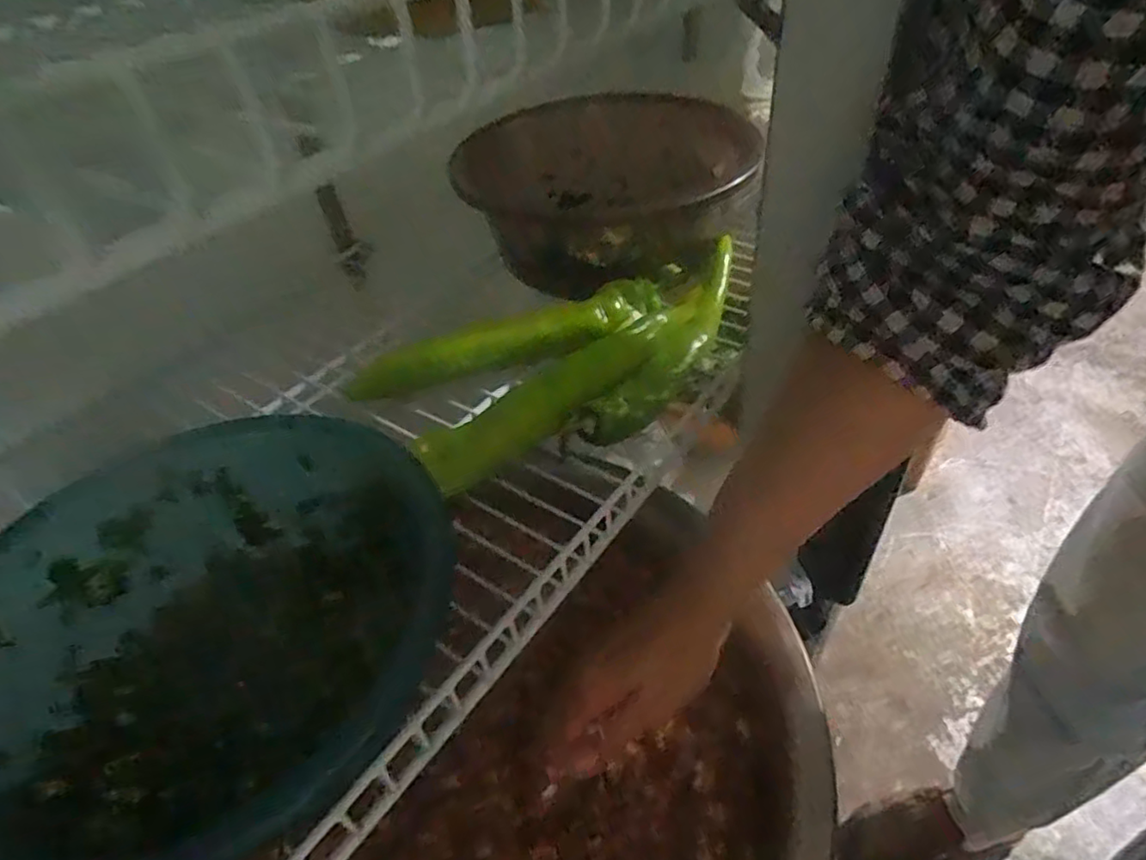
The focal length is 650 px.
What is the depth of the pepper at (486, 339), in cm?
48.3
